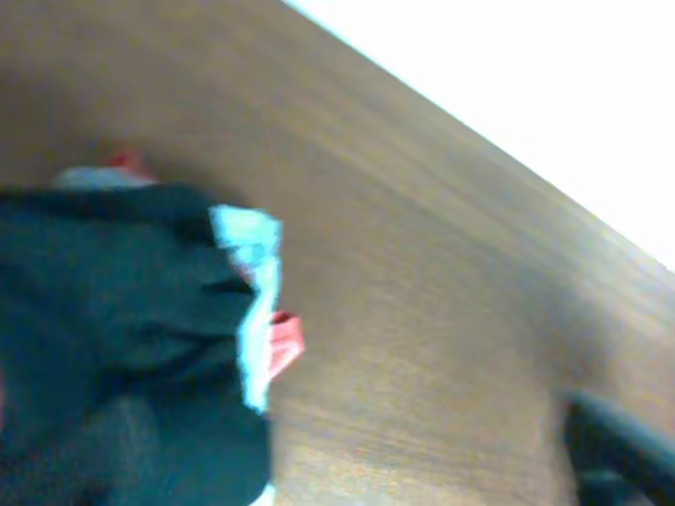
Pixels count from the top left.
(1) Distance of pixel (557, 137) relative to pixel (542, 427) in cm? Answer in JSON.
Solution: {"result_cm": 35.4}
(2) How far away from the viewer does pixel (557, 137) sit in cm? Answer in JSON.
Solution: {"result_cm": 56.5}
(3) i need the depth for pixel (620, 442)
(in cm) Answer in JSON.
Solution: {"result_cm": 7.3}
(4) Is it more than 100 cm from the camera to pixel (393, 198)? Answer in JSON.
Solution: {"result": false}
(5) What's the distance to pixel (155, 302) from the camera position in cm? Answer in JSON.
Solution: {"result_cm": 23.4}
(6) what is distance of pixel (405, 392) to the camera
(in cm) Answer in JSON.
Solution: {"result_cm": 44.2}
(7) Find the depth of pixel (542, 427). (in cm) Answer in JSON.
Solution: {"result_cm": 51.4}
